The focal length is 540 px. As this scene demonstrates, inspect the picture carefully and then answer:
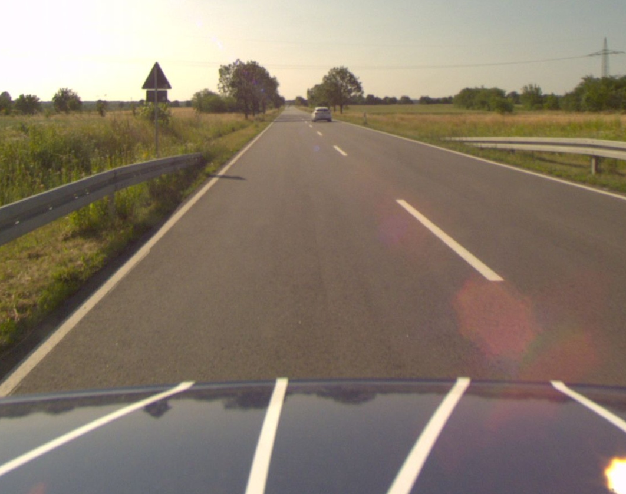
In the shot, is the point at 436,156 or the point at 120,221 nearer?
the point at 120,221

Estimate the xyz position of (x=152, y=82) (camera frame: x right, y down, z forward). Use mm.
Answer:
(-4279, -4261, 13419)

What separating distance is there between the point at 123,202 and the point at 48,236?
244cm

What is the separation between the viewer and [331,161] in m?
15.3

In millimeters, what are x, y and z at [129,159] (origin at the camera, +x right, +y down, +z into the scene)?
(-5349, -2454, 15124)

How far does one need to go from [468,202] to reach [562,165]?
530 centimetres

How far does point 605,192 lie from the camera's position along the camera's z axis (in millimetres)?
9701

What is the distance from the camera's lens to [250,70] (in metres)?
62.8

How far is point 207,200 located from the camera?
31.8 feet

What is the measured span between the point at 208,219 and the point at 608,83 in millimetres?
79041

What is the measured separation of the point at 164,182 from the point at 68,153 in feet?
11.3

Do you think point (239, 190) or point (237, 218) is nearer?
point (237, 218)

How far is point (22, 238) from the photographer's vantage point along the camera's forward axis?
4.81 metres

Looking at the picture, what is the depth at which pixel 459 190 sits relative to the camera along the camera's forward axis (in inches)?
401

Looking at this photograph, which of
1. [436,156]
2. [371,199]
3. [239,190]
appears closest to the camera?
[371,199]

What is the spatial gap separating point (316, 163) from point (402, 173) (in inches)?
126

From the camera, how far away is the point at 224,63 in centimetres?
6097

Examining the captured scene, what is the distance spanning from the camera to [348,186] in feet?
35.7

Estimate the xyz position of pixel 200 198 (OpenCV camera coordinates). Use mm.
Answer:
(-2142, -890, 10032)

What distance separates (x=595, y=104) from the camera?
63152 millimetres

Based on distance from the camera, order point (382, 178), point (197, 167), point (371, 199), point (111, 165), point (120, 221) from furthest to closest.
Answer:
point (111, 165), point (197, 167), point (382, 178), point (371, 199), point (120, 221)

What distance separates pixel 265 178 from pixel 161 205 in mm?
3663
